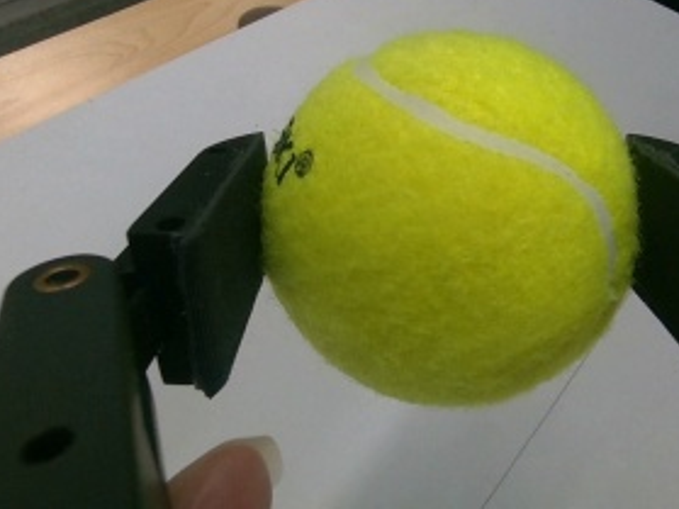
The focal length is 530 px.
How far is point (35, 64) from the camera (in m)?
0.35
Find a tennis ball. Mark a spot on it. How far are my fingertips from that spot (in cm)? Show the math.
Where the fingertips would meet: at (432, 194), depth ≈ 10.8 cm
Tennis ball: at (449, 210), depth ≈ 8.0 cm
Forward = object depth - fingertip depth = 8.0 - 10.8 = -2.8 cm
Right of the fingertips ≈ 0.1 cm
Down from the fingertips ≈ 0.4 cm
Straight-line distance = √(forward² + right² + down²) = √((-2.8)² + 0.1² + 0.4²) = 2.8 cm
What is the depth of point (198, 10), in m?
0.41
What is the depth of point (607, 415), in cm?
22.8
